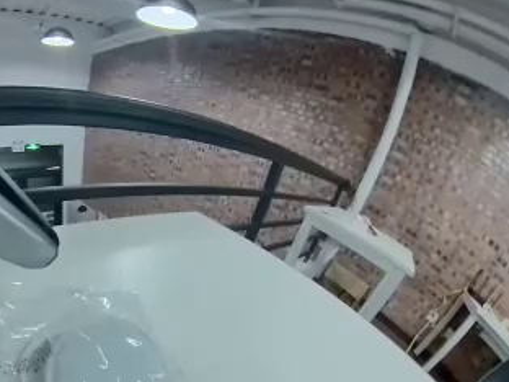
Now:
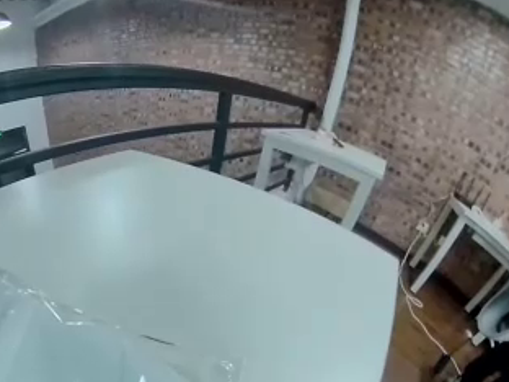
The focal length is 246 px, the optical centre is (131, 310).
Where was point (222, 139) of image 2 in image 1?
[265, 209]
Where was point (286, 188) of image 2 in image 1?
[306, 260]
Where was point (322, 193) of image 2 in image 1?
[341, 271]
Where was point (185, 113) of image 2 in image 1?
[221, 168]
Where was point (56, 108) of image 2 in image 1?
[96, 136]
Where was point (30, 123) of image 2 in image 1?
[68, 142]
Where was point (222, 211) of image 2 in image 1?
[314, 328]
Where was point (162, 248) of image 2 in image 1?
[274, 379]
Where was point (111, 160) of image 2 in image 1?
[184, 225]
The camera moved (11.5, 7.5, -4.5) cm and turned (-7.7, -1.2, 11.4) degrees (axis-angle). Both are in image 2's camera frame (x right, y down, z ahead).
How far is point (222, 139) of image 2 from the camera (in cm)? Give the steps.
In image 1: (265, 209)
Lens distortion: too large to triangulate
Estimated depth ≈ 105.4 cm
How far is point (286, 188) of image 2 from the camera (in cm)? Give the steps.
In image 1: (306, 260)
Lens distortion: too large to triangulate
Estimated depth ≈ 202.4 cm
